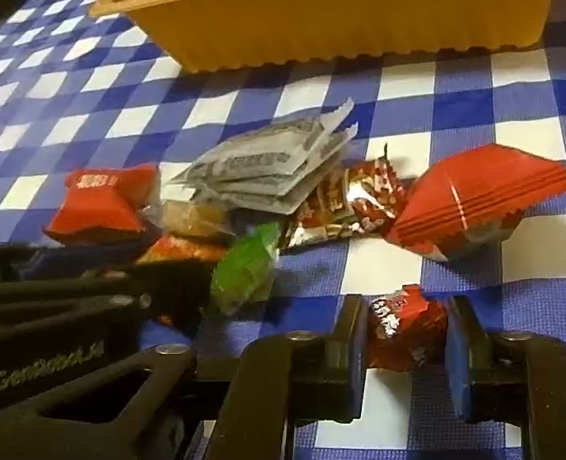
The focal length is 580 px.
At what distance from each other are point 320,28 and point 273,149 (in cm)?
10.6

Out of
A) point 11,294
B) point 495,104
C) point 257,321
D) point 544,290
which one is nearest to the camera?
point 11,294

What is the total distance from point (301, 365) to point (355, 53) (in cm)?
23.7

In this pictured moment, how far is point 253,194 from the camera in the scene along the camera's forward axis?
22.3cm

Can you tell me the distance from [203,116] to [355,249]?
143 millimetres

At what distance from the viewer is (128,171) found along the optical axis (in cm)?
28.0

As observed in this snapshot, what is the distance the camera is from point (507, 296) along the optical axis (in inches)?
6.97

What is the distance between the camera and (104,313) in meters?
0.147

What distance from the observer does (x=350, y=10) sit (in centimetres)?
27.2

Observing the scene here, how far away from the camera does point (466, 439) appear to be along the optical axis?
15.1cm

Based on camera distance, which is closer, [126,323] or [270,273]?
[126,323]

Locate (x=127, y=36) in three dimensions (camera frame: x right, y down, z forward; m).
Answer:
(-0.126, -0.145, 0.435)

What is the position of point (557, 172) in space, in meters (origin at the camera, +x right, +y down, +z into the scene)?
(0.077, -0.015, 0.155)

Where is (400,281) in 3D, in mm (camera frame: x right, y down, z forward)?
(40, 18, 198)

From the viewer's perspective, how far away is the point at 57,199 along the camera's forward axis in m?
0.310

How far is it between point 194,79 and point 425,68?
0.145m

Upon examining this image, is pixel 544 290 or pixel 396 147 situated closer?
pixel 544 290

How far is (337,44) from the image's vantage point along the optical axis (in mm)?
300

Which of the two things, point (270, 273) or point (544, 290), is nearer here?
point (544, 290)

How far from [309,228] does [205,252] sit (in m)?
0.041

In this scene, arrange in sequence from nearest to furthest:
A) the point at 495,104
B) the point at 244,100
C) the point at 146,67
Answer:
the point at 495,104 → the point at 244,100 → the point at 146,67

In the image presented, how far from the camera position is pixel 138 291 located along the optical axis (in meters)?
0.177

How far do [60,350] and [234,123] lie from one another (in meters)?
0.194
